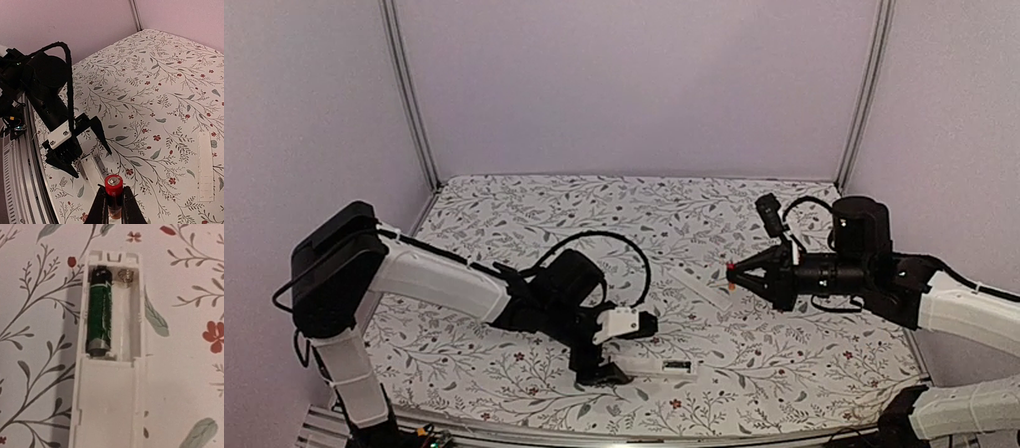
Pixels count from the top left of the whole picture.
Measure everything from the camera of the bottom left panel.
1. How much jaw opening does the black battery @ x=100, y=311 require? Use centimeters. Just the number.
1.0
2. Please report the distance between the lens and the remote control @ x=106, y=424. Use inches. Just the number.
3.8
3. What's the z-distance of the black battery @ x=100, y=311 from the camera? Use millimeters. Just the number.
112
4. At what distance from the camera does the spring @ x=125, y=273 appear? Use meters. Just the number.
0.118
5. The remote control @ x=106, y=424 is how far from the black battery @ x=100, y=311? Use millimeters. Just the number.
49
